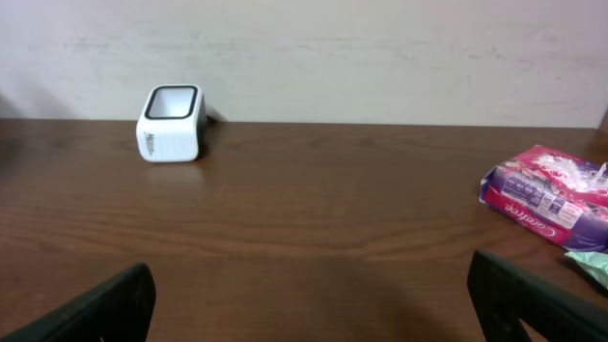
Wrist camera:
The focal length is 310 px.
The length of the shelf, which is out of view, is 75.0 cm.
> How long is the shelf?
The shelf is 75.0 cm long.
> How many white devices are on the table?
Just one
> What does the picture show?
A brown wooden table against a pale wall holds a small white device with a dark-rimmed top and a pink and purple packet, with two dark gripper fingers in the foreground.
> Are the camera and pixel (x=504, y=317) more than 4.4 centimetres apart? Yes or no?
yes
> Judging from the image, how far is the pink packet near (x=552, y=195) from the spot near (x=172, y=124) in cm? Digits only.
47.8
